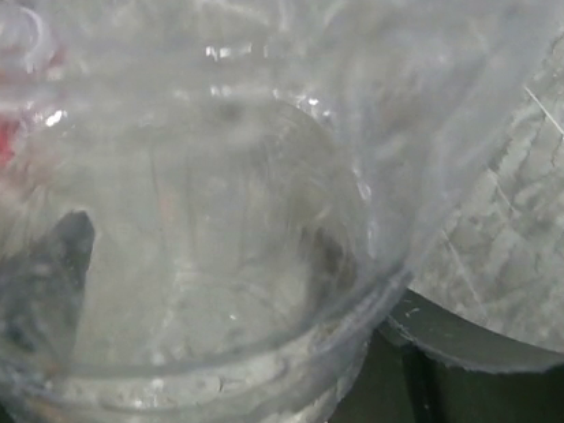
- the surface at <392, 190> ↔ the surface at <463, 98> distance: 6 cm
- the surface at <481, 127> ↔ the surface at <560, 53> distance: 6 cm
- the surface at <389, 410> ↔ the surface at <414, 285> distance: 21 cm
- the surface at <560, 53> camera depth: 30 cm
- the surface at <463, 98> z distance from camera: 30 cm
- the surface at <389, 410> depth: 9 cm
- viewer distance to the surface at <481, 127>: 30 cm
